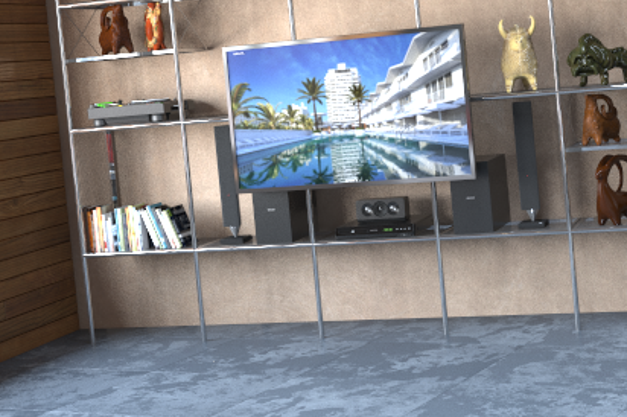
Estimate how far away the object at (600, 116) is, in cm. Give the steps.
Opposite edges: (600, 94), (601, 145)
True size ≈ 21.2 cm
Size in pixels = √((601 − 600)² + (145 − 94)²) = 51 px
Focal length ≈ 1350 px
Distance = focal length × true size / size in pixels = 1350 × 21.2 / 51 = 561.2 cm
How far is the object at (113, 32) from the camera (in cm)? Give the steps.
Opposite edges: (116, 4), (116, 54)
True size ≈ 22.9 cm
Size in pixels = 54 − 4 = 50 px
Distance = focal length × true size / size in pixels = 1350 × 22.9 / 50 = 618.3 cm
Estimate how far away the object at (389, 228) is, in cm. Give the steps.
Opposite edges: (335, 231), (432, 226)
True size ≈ 42.5 cm
Size in pixels = √((432 − 335)² + (231 − 226)²) = 97 px
Distance = focal length × true size / size in pixels = 1350 × 42.5 / 97 = 591.5 cm
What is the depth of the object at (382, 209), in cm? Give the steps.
Opposite edges: (356, 212), (409, 208)
True size ≈ 23.7 cm
Size in pixels = √((409 − 356)² + (212 − 208)²) = 53 px
Distance = focal length × true size / size in pixels = 1350 × 23.7 / 53 = 603.7 cm
